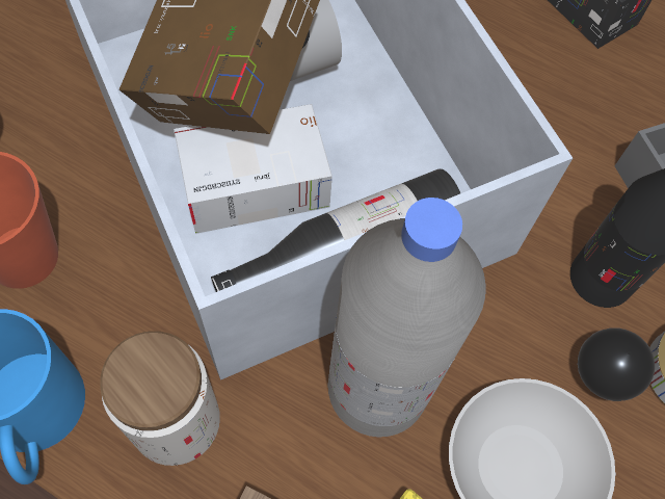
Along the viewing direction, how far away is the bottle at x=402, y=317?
450 mm
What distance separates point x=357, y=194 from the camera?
771 mm
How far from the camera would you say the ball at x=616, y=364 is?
649 mm
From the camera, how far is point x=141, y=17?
832 mm
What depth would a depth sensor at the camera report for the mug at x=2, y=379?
677 mm
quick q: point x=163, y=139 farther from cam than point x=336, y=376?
yep
